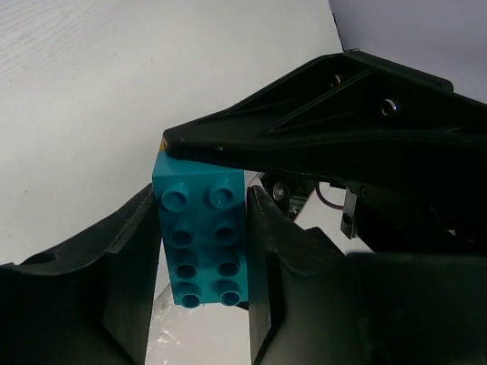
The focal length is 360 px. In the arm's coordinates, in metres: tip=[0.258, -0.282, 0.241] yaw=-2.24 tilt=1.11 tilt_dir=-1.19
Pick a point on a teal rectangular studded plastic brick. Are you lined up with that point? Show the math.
Teal rectangular studded plastic brick: at (200, 197)
Spot straight below the gripper: (27, 172)
Error right in the picture ≈ -0.019 m (as if seen from straight overhead; perspective puts the point's pixel right of the landing spot)
Error up in the picture ≈ 0.002 m
Picture right, in the arm's axes = (cos(yaw), sin(yaw)) = (cos(-2.24), sin(-2.24)) = (-0.620, -0.784)
Picture up, in the arm's axes = (-sin(yaw), cos(yaw)) = (0.784, -0.620)
Move = error right × picture right + error up × picture up = -0.019 × (-0.620, -0.784) + 0.002 × (0.784, -0.620) = (0.013, 0.014) m
Goal = tip + move = (0.258, -0.282) + (0.013, 0.014) = (0.271, -0.268) m
Distance to move = √(0.013² + 0.014²) = 0.019 m
Lined up (within 0.02 m)? 0.019 < 0.02, so yes
